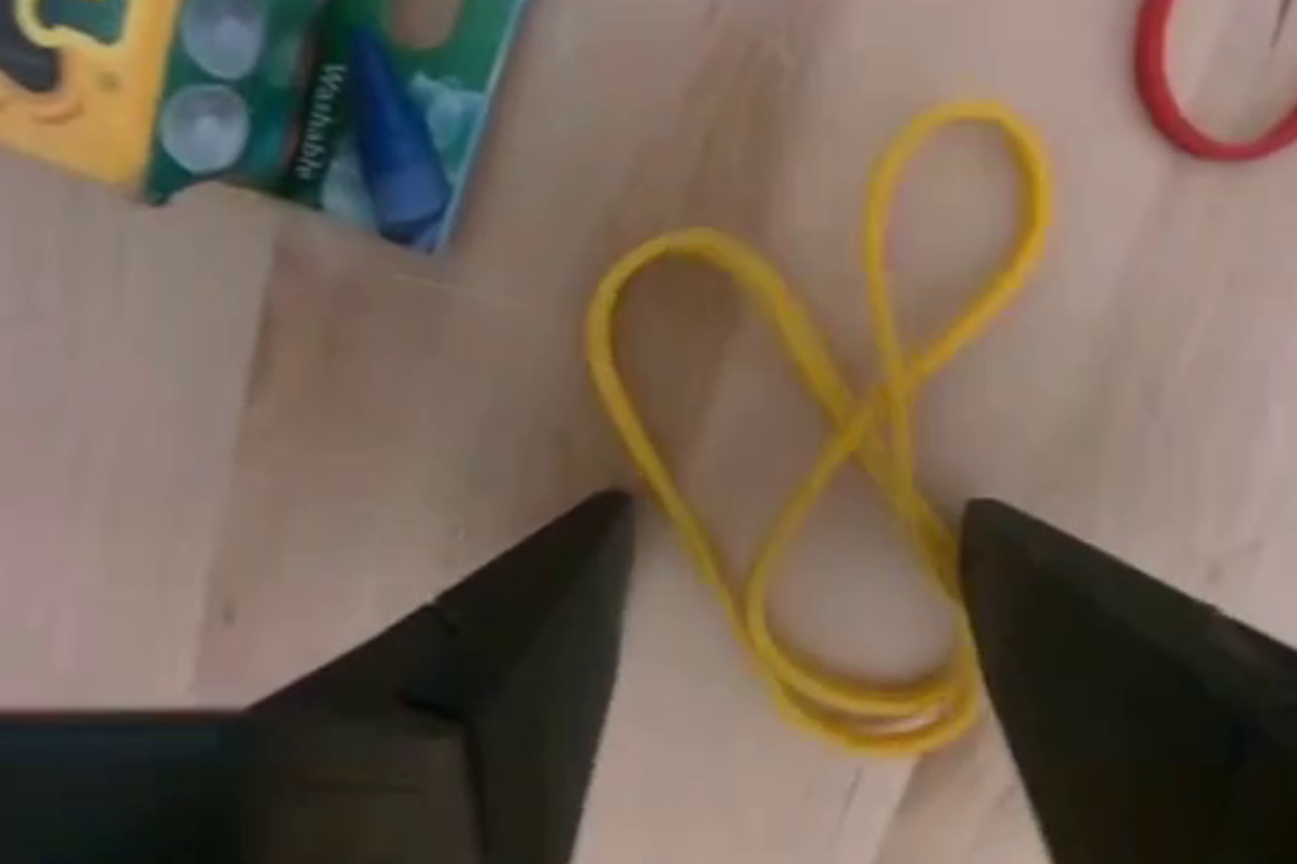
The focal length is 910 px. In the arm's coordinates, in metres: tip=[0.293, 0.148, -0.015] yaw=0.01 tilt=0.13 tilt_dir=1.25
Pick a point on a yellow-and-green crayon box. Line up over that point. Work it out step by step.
Yellow-and-green crayon box: pixel (205, 9)
Going straight down, the gripper lands at: (811, 534)
Error right in the picture ≈ -0.051 m
Error up in the picture ≈ 0.056 m
Picture right, in the arm's axes = (cos(yaw), sin(yaw)) = (cos(0.01), sin(0.01)) = (1.000, 0.010)
Picture up, in the arm's axes = (-sin(yaw), cos(yaw)) = (-0.010, 1.000)
Move = error right * picture right + error up * picture up = -0.051 * (1.000, 0.010) + 0.056 * (-0.010, 1.000) = (-0.052, 0.055) m
Goal = tip + move = (0.293, 0.148) + (-0.052, 0.055) = (0.241, 0.203) m
Distance to move = sqrt((-0.052)^2 + 0.055^2) = 0.076 m
Lined up before the move (within 0.02 m)? 0.076 >= 0.02, so no
